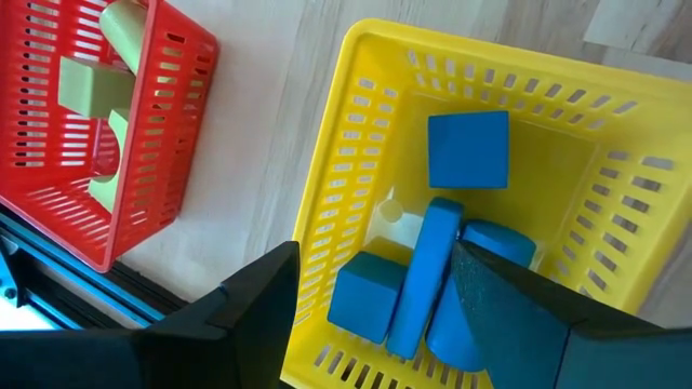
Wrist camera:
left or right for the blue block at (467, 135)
Right
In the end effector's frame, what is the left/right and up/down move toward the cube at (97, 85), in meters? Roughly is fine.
Left: 0.16 meters, then up: 0.05 meters
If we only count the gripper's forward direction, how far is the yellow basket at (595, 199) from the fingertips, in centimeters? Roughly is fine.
3 centimeters
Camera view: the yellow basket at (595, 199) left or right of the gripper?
Right
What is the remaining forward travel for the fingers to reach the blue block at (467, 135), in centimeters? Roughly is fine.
4 centimeters
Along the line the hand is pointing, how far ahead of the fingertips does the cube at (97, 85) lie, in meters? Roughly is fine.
0.12 meters
